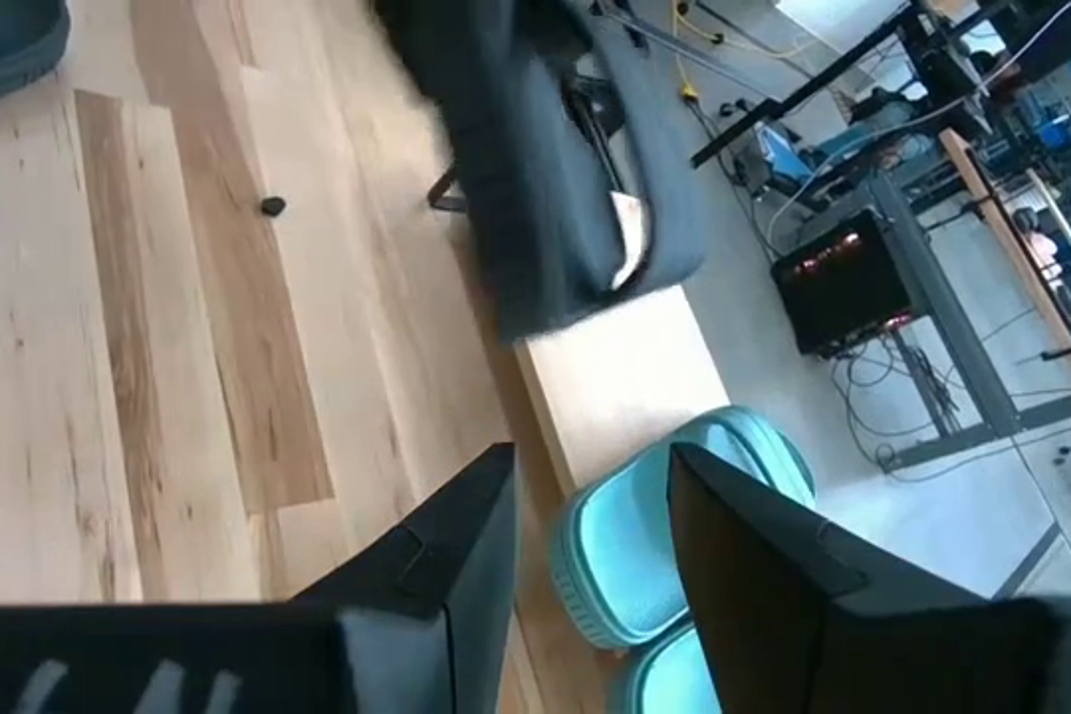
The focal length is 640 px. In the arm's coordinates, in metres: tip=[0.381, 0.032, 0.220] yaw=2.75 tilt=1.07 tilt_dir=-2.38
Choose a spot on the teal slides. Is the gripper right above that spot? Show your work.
Teal slides: pixel (631, 540)
Going straight down, the gripper lands at: (232, 643)
Offset right in the image ~ 0.162 m
Offset up in the image ~ 0.056 m
Image right, in the arm's axes = (cos(yaw), sin(yaw)) = (cos(2.75), sin(2.75)) = (-0.924, 0.382)
Image up, in the arm's axes = (-sin(yaw), cos(yaw)) = (-0.382, -0.924)
Move = offset right * image right + offset up * image up = 0.162 * (-0.924, 0.382) + 0.056 * (-0.382, -0.924) = (-0.171, 0.010) m
Target = tip + move = (0.381, 0.032) + (-0.171, 0.010) = (0.210, 0.042) m
Distance to move = sqrt((-0.171)**2 + 0.010**2) = 0.171 m
Lined up (within 0.02 m)? 0.171 >= 0.02, so no
